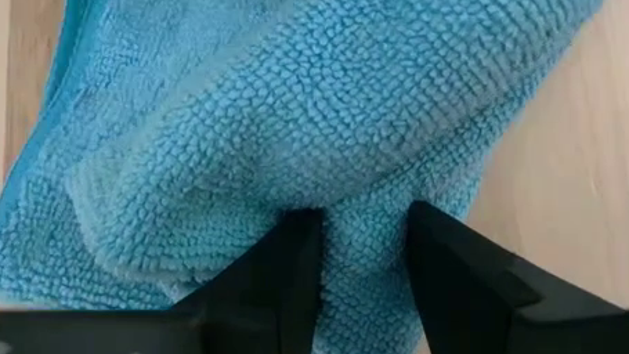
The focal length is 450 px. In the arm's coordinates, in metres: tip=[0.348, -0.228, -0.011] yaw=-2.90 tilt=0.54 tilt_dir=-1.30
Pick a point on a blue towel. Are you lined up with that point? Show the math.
Blue towel: at (350, 201)
Going straight down, the gripper lands at: (360, 221)
Gap right in the picture ≈ -0.003 m
Gap up in the picture ≈ 0.004 m
Picture right, in the arm's axes = (cos(yaw), sin(yaw)) = (cos(-2.90), sin(-2.90)) = (-0.971, -0.239)
Picture up, in the arm's axes = (-sin(yaw), cos(yaw)) = (0.239, -0.971)
Move = gap right × picture right + gap up × picture up = -0.003 × (-0.971, -0.239) + 0.004 × (0.239, -0.971) = (0.004, -0.003) m
Goal = tip + move = (0.348, -0.228) + (0.004, -0.003) = (0.352, -0.231) m
Length of the move = √(0.004² + (-0.003)²) = 0.005 m
Lined up (within 0.02 m)? 0.005 < 0.02, so yes
